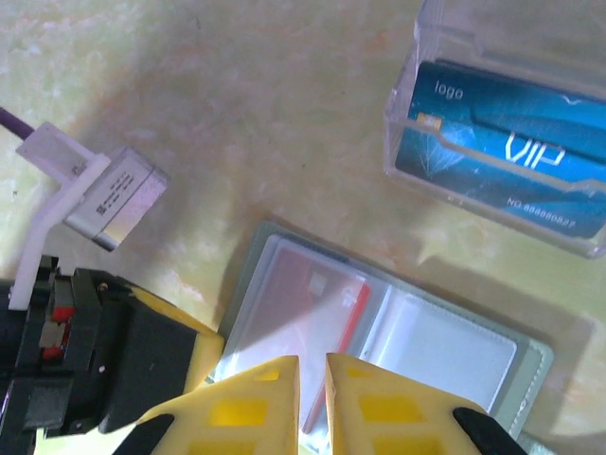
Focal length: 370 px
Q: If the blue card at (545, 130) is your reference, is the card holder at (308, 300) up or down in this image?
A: down
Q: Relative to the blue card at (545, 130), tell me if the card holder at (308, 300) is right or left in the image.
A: left
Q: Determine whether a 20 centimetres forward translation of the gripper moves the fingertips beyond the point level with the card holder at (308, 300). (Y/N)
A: Y
